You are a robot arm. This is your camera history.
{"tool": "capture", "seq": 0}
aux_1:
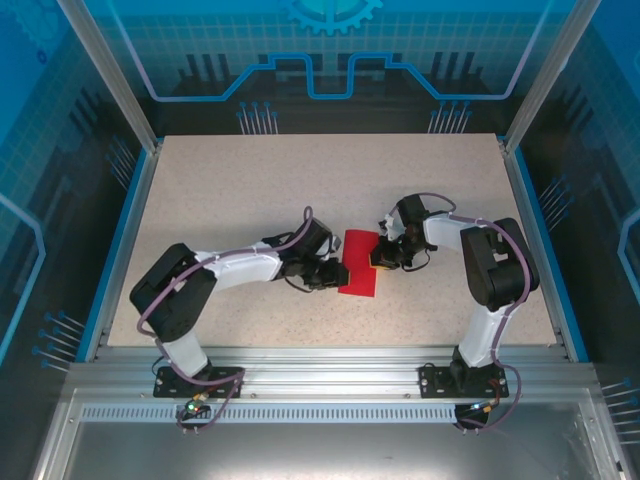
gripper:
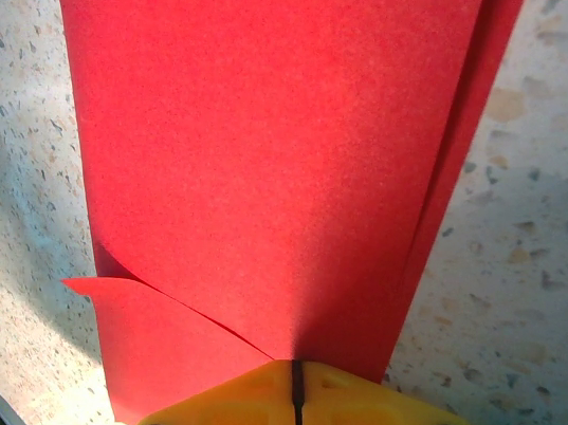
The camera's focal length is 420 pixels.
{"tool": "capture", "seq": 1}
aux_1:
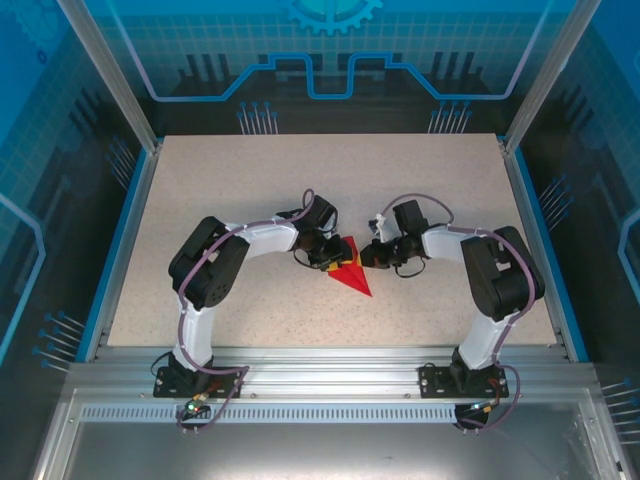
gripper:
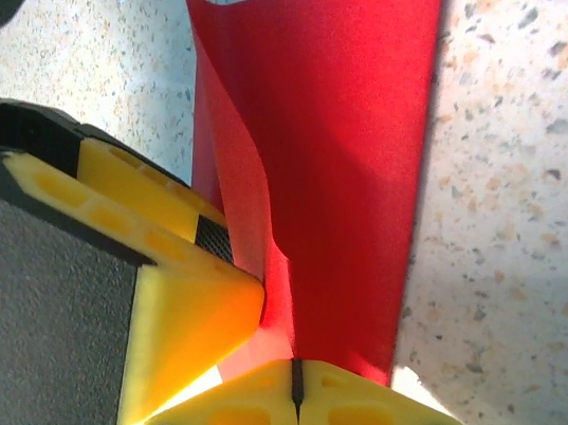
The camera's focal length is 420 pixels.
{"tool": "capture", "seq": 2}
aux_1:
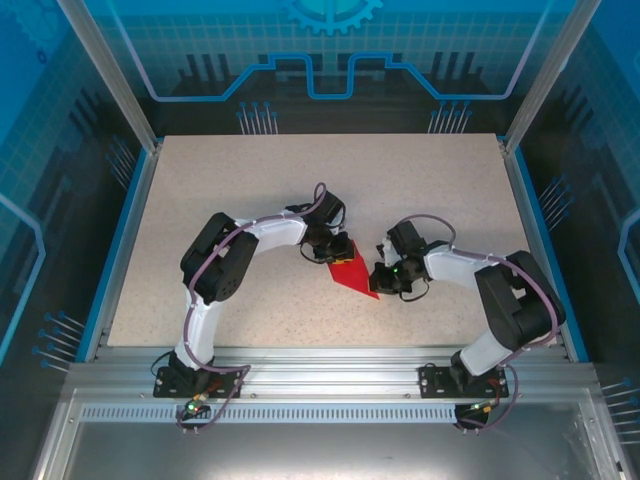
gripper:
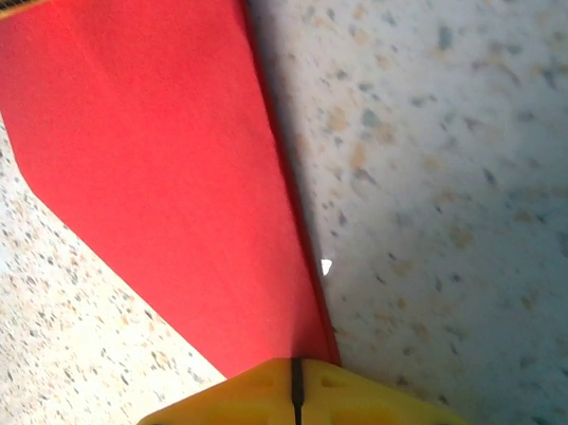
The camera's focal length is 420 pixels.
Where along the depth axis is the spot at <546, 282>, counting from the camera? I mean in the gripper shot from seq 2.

6.1 centimeters

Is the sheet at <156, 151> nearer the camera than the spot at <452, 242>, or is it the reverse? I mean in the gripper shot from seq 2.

the spot at <452, 242>

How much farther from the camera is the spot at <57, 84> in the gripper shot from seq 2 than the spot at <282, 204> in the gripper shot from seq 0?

2.3 centimeters

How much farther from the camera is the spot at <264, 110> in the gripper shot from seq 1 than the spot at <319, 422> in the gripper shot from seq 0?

6.0 centimeters

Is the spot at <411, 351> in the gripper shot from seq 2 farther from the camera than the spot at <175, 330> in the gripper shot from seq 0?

no

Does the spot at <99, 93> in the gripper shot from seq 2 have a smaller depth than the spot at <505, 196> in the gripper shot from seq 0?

no

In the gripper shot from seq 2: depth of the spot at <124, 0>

8.6 centimeters

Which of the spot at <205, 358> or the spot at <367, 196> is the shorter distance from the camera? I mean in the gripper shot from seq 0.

the spot at <367, 196>

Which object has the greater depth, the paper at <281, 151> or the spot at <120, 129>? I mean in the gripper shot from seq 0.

the spot at <120, 129>

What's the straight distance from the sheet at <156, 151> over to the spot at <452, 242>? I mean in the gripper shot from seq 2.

6.2 centimeters

